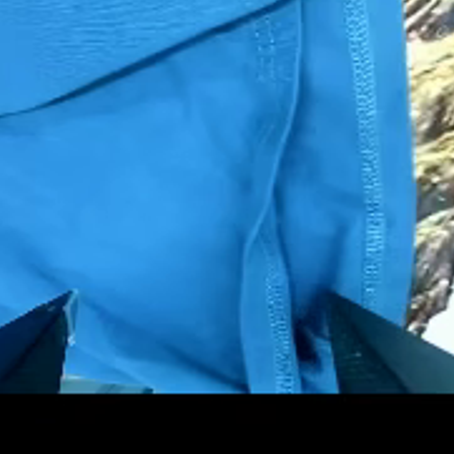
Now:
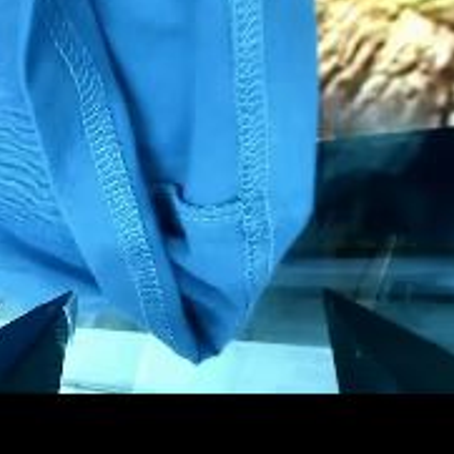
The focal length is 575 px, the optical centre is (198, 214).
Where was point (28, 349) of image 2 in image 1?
on the gripper
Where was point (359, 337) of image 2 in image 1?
on the gripper
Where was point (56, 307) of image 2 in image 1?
on the gripper
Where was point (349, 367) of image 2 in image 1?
on the gripper
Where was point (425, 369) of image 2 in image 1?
on the gripper
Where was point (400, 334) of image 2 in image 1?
on the gripper
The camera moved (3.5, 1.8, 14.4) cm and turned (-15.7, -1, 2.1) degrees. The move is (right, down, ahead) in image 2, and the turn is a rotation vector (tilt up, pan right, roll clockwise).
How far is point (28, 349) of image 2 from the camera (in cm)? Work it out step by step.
In image 1: it moves with the camera, so can't triangulate
Depth by eye ~ 15.3 cm
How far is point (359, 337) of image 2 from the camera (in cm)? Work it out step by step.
In image 1: it moves with the camera, so can't triangulate
Depth by eye ~ 15.9 cm
